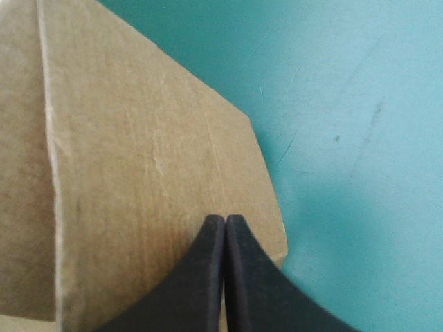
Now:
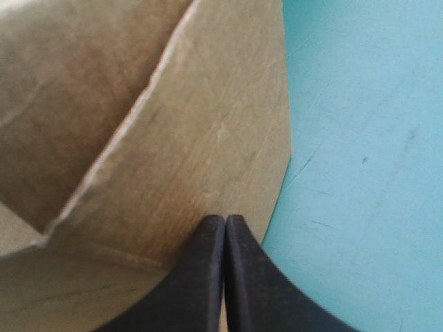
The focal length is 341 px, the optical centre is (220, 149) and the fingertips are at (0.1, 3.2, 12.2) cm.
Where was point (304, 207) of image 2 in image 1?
[290, 186]
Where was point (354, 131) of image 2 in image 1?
[326, 112]
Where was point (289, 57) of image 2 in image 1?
[262, 42]
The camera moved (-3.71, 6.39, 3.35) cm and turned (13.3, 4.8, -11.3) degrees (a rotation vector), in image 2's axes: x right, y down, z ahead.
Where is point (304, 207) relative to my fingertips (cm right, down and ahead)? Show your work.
Match in image 1: (290, 186)
Lens distortion: small
With the camera's turn undone = (290, 186) rotated by (-13.3, -4.8, 11.3) degrees = (247, 279)
Shift in y = 279 − 207 = 72 px
Pixels from centre = 279 − 149 = 130 px
Depth = (focal length × move down − pixels from centre × move ahead) ÷ shift = (341 × 6.39 − 130 × 3.35) ÷ 72 = (2178.99 − 435.5) ÷ 72 = 1743.49 ÷ 72 = 24.2 cm
Right of the camera = (x − centre x) × depth ÷ focal length = (304 − 220) × 24.2 ÷ 341 = 6.0 cm
Down from the camera = (y − centre y) × depth ÷ focal length = (207 − 149) × 24.2 ÷ 341 = 4.1 cm
Offset = (right, down, depth) − fingertips = (6.0, 4.1, 24.2) − (0.1, 3.2, 12.2) = (5.9, 0.9, 12.0) cm
Between the fingers? no
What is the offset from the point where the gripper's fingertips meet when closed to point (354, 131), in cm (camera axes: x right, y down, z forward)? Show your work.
Match in image 1: (326, 112)
Lens distortion: small
With the camera's turn undone = (326, 112) rotated by (-13.3, -4.8, 11.3) degrees = (294, 209)
Shift in y = 209 − 131 = 78 px
Pixels from centre = 209 − 149 = 60 px
Depth = (focal length × move down − pixels from centre × move ahead) ÷ shift = (341 × 6.39 − 60 × 3.35) ÷ 78 = (2178.99 − 201) ÷ 78 = 1977.99 ÷ 78 = 25.4 cm
Right of the camera = (x − centre x) × depth ÷ focal length = (354 − 220) × 25.4 ÷ 341 = 10.0 cm
Down from the camera = (y − centre y) × depth ÷ focal length = (131 − 149) × 25.4 ÷ 341 = -1.3 cm
Offset = (right, down, depth) − fingertips = (10.0, -1.3, 25.4) − (0.1, 3.2, 12.2) = (9.9, -4.5, 13.2) cm
Between the fingers? no
